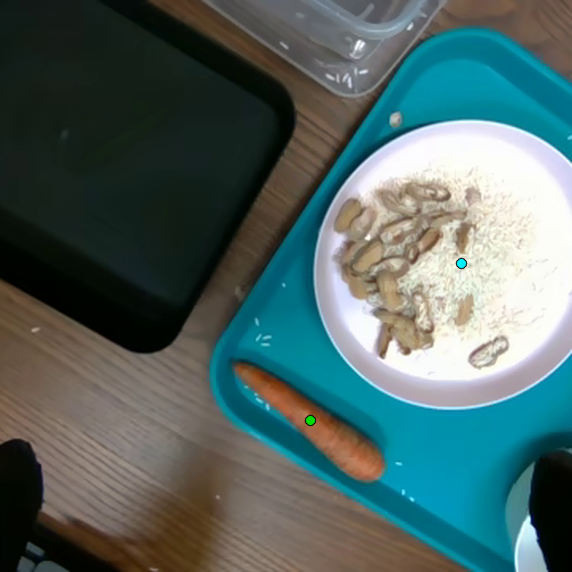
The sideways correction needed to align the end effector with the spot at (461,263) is 111 millimeters to the right.
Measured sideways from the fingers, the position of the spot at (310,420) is 15 millimeters to the right.
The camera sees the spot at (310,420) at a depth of 349 millimeters.
